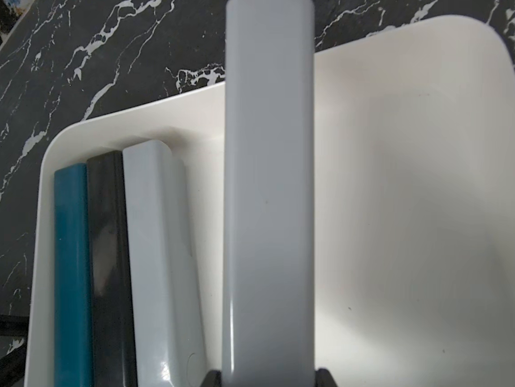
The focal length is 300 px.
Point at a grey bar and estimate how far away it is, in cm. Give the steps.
Location: (267, 380)
Edge pixels: (224, 235), (313, 237)
Size in the image = √((313 − 224)² + (237 − 235)²) = 89 px
Actual size ≈ 2.3 cm
Depth = focal length × actual size ÷ size in the image = 300 × 2.3 ÷ 89 = 7.8 cm
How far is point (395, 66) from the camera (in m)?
0.18
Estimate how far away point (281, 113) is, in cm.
8.1
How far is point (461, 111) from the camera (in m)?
0.18
